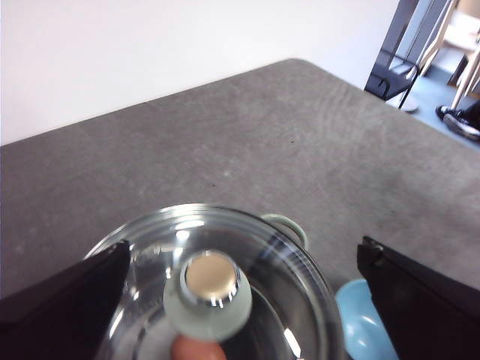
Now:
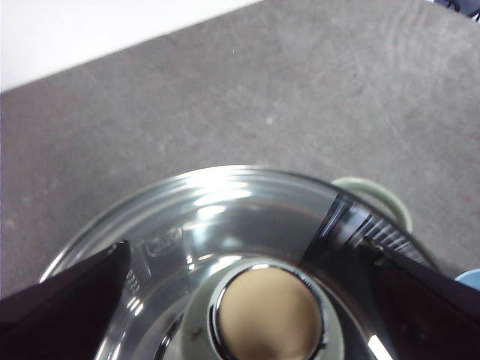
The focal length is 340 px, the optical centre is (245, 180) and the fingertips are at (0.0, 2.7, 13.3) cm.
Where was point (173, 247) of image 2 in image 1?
[153, 258]
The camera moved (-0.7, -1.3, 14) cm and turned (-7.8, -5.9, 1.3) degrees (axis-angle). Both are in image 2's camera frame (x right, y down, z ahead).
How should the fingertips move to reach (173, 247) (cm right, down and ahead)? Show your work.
In image 1: (153, 258)
Lens distortion: small
Without the rotation = (153, 258) rotated by (7.8, 5.9, -1.3) degrees = (192, 211)
Disparity in y = 211 - 247 = -36 px
Pixels from centre = 211 - 180 = 31 px
Depth = (focal length · move down - pixels from centre · move ahead) / disparity = (340 · (-1.3) - 31 · 14) / (-36) = (-442 - 434) / (-36) = -876 / (-36) = 24.3 cm
Right of the camera = (x - centre x) · depth / focal length = (173 - 245) · 24.3 / 340 = -5.1 cm
Down from the camera = (y - centre y) · depth / focal length = (247 - 180) · 24.3 / 340 = 4.8 cm
Offset = (right, down, depth) - fingertips = (-5.1, 4.8, 24.3) - (0.0, 2.7, 13.3) = (-5.1, 2.1, 11.0) cm
Would closing now pinch that exact spot? no
